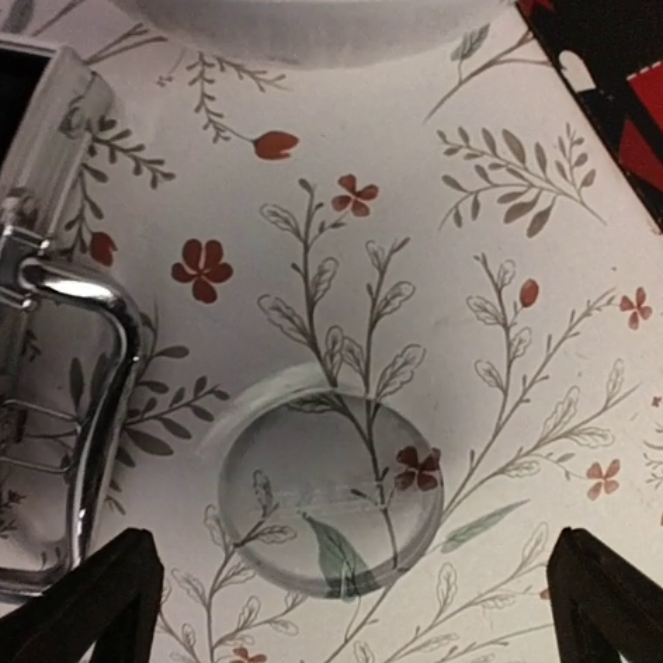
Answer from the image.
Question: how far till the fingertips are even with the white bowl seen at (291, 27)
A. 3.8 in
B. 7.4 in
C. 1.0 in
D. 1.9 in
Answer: C.

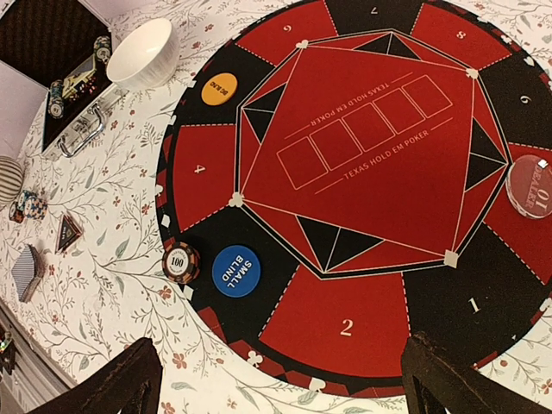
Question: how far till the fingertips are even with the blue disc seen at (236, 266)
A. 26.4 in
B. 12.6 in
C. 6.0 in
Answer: C.

